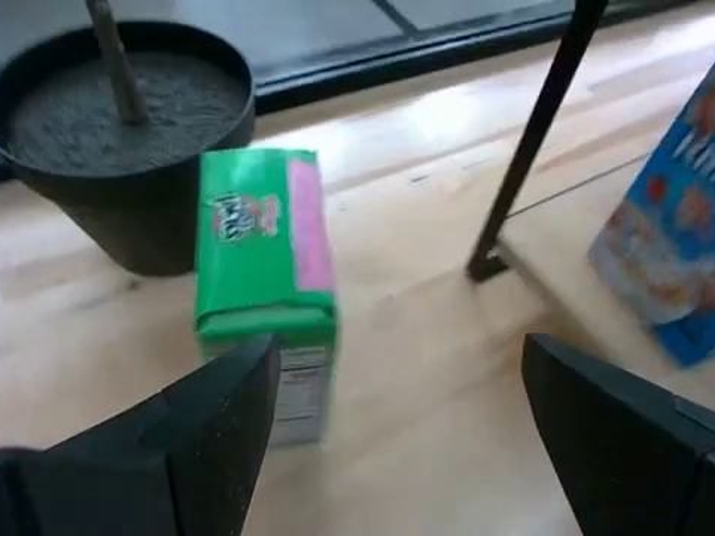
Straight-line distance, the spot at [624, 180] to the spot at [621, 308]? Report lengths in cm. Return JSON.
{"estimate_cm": 9.7}
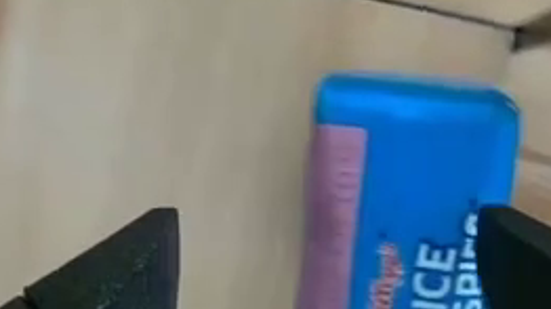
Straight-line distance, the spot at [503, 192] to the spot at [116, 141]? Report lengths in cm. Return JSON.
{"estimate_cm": 17.6}
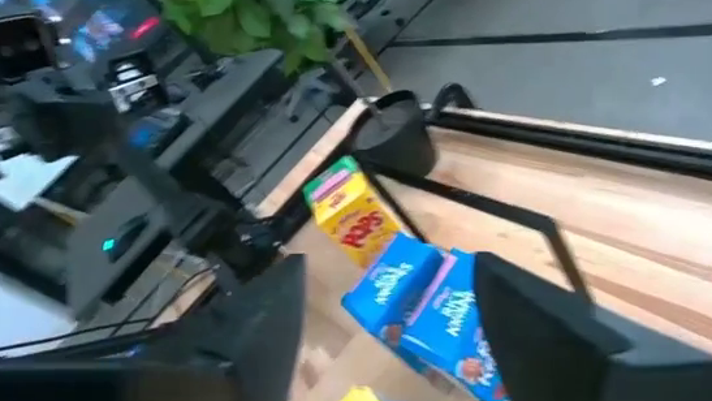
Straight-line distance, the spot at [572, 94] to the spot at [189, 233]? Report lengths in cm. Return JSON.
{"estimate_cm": 183.0}
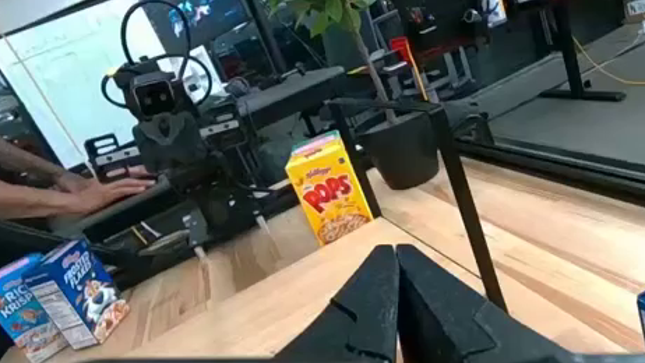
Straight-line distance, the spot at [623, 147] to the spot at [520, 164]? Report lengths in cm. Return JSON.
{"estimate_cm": 229.9}
